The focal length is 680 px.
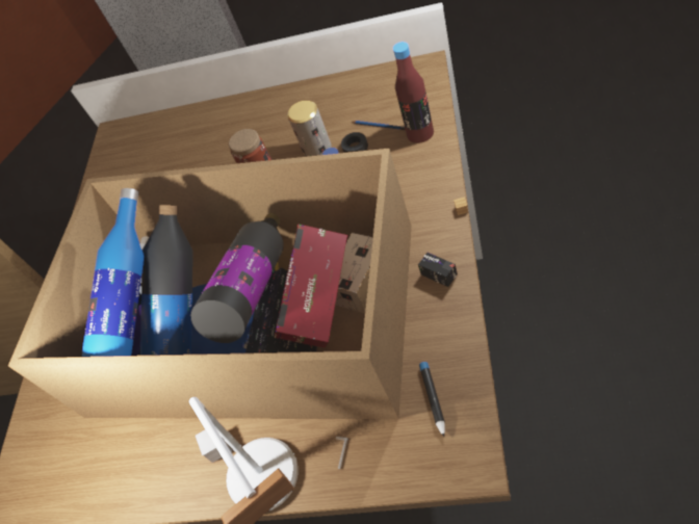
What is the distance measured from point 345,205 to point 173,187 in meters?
0.332

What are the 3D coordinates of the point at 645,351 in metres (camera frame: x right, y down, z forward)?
(0.866, 0.263, 1.981)

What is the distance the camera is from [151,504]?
44.68 inches

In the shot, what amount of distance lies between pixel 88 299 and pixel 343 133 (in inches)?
25.71

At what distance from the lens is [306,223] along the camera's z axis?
52.86 inches

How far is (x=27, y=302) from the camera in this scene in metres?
1.969

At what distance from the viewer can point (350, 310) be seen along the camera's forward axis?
4.115 ft

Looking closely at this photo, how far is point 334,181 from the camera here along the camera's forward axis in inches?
48.42

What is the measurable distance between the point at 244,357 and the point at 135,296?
0.266 meters

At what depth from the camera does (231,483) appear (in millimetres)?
1101

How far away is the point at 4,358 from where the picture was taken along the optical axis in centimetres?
224.7

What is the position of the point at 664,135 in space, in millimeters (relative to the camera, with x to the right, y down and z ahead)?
(1122, -451, 2412)

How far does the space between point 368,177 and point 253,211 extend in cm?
25.8

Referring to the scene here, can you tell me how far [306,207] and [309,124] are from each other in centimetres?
21.9

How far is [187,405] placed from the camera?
116.1 cm

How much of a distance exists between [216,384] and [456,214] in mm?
567

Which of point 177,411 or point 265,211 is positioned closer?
point 177,411

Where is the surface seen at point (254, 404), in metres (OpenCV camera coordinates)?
(-0.158, 0.238, 1.126)

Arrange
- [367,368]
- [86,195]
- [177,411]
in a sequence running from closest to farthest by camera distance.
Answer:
1. [367,368]
2. [177,411]
3. [86,195]

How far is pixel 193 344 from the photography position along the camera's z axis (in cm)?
129.3

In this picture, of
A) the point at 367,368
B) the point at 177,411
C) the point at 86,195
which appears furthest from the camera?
the point at 86,195

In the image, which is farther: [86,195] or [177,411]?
[86,195]
